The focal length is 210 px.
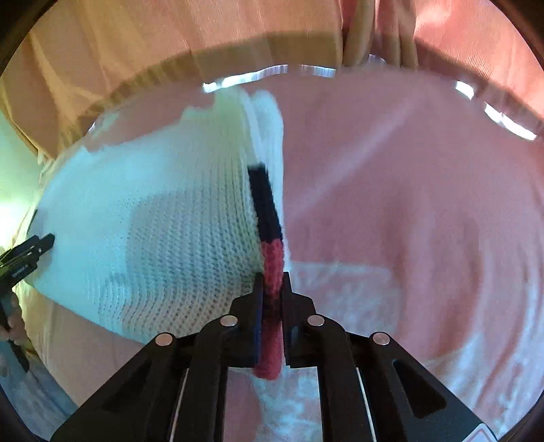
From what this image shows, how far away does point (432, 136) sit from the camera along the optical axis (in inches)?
6.94

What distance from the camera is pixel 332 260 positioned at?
5.54 inches

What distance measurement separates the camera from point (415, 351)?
3.77 inches

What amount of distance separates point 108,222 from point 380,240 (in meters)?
0.246

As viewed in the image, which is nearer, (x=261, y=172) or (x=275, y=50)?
(x=261, y=172)

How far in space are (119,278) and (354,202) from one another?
207 millimetres

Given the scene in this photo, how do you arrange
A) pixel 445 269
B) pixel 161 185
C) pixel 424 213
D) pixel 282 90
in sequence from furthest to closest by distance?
pixel 282 90
pixel 161 185
pixel 424 213
pixel 445 269

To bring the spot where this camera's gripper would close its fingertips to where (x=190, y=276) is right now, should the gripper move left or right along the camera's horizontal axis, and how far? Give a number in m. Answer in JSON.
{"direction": "left", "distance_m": 0.057}

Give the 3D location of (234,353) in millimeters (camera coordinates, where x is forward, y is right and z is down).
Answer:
(63, -13, 45)

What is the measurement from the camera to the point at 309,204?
0.164 meters

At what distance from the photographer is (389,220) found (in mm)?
147

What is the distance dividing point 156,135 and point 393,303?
12.22 inches

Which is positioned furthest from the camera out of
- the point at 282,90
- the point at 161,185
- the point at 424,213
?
the point at 282,90

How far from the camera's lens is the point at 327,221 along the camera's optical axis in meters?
0.156

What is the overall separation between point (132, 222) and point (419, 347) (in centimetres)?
24.9

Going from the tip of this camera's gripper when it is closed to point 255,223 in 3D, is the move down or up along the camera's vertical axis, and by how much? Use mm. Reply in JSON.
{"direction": "up", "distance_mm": 38}

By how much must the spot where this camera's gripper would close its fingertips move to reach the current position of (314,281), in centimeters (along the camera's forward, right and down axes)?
(0.6, 2.8, 0.1)

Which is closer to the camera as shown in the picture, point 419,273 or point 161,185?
point 419,273

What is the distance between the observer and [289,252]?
0.149 m

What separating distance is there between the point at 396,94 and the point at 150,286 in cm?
36.7

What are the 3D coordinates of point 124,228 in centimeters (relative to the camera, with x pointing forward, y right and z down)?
(15.7, -13.5, 0.3)

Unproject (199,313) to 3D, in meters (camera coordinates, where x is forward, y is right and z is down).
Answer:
(0.125, -0.049, 0.059)

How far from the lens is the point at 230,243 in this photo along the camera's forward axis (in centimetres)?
13.4

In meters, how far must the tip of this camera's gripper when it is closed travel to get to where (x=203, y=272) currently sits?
0.047

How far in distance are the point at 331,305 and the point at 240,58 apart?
377 mm

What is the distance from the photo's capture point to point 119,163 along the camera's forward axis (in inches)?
8.36
